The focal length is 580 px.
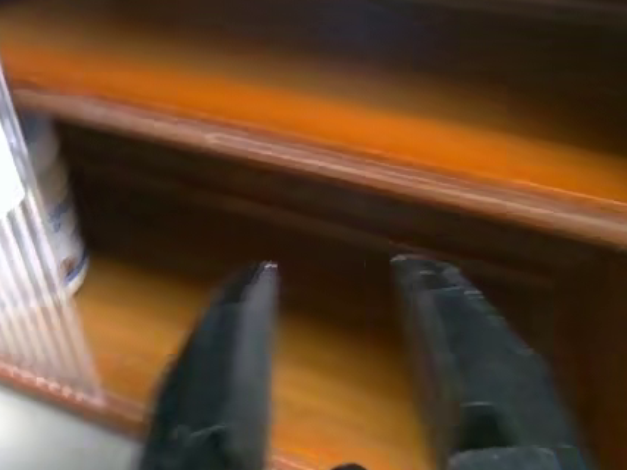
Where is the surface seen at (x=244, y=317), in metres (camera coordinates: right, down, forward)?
(-0.012, 0.014, 0.098)

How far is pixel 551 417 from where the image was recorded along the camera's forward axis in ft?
0.263

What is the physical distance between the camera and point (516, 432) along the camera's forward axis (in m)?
0.077

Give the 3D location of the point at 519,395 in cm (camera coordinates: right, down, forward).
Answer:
(2.8, 2.2, 8.2)

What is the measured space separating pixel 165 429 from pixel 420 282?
0.193 feet

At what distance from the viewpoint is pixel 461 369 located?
85 mm

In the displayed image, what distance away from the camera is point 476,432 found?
0.078 metres

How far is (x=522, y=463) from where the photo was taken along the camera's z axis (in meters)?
0.066

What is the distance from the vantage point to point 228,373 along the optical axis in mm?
86

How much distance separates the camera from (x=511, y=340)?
0.091 metres

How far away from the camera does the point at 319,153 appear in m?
0.238

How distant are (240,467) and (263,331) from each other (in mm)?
30

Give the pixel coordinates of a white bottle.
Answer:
(55, 215)
